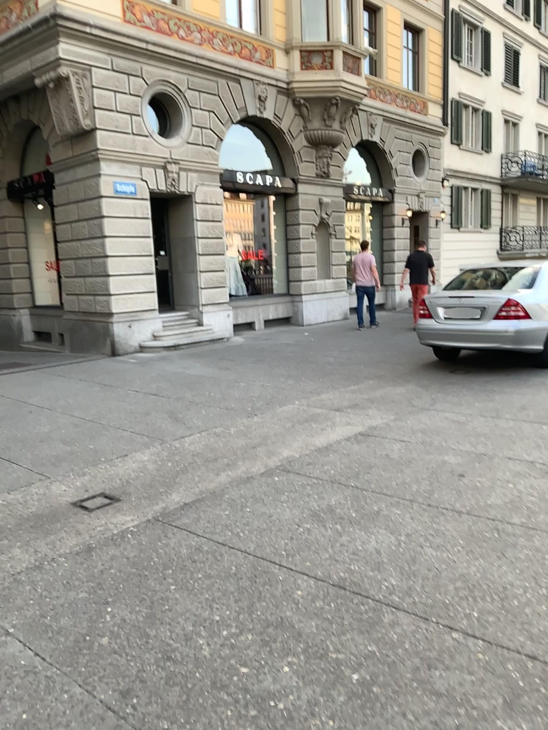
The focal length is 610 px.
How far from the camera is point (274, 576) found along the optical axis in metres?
2.94

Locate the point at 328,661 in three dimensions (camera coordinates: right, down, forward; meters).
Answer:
(0.20, 1.12, 2.28)

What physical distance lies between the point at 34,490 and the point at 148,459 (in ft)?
3.03

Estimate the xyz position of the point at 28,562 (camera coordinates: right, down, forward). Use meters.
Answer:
(-1.31, 1.06, 3.23)

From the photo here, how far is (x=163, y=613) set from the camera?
267 cm

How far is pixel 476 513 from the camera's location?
3533mm

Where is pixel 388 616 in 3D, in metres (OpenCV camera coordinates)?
(0.47, 1.06, 2.55)

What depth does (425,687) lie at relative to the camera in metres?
2.12

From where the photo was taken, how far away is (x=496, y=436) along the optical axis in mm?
4980

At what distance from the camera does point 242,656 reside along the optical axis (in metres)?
2.33

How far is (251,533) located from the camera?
3438 millimetres

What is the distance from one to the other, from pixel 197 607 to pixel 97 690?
587 millimetres

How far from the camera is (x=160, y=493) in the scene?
416 centimetres

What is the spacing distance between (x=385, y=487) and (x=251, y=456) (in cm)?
124

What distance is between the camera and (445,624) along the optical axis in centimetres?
246

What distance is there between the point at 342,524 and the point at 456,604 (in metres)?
0.97
